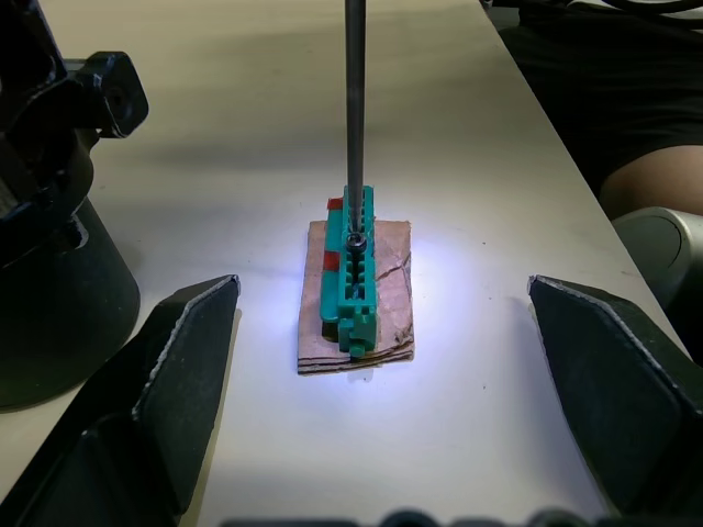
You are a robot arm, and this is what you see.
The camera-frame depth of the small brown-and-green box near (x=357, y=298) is 9 centimetres.
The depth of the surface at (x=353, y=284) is 9 centimetres.
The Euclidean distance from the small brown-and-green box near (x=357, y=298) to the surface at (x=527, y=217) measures 7 centimetres.
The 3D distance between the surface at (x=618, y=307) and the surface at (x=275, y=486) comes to 7 centimetres.
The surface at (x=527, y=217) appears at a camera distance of 13 centimetres.
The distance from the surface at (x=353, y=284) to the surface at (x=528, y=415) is 5 centimetres.
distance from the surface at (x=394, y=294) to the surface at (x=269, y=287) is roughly 3 centimetres
